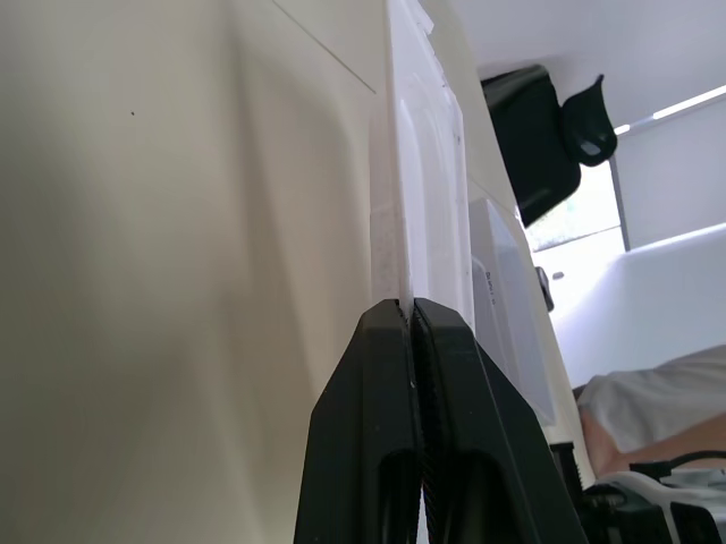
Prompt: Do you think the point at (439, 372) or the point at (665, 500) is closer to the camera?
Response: The nearer one is the point at (439, 372).

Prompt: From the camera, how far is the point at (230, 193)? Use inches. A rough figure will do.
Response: The point at (230, 193) sits about 7 inches away.

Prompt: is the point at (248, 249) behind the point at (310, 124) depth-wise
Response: no

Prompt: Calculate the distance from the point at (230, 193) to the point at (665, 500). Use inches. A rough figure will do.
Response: Roughly 11 inches.

